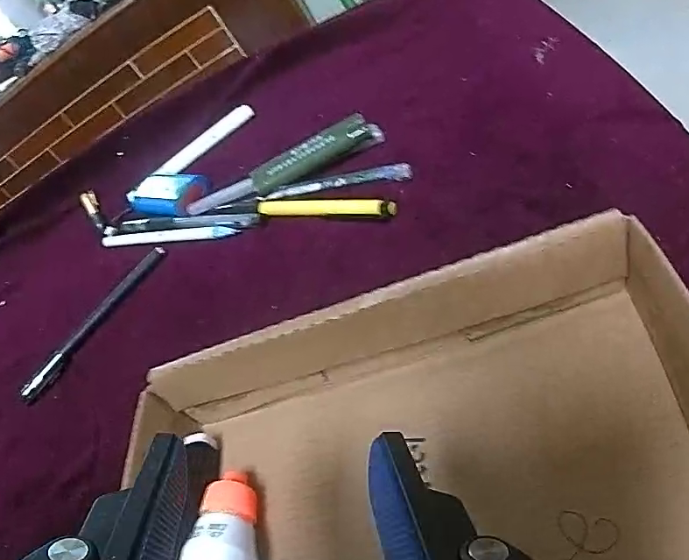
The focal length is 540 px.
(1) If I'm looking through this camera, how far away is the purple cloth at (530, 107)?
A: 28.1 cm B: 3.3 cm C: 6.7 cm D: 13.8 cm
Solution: A: 28.1 cm
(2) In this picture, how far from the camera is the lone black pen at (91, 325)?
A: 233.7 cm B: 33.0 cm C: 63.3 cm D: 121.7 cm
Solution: B: 33.0 cm
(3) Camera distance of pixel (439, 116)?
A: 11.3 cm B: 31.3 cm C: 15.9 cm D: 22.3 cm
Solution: B: 31.3 cm
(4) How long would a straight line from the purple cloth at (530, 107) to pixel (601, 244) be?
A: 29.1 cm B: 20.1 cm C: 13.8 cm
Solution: C: 13.8 cm
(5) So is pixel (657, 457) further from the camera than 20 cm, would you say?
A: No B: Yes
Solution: A: No
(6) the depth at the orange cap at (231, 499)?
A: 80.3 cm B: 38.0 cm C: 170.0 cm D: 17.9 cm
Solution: D: 17.9 cm
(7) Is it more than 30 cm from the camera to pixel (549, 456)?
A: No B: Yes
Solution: A: No
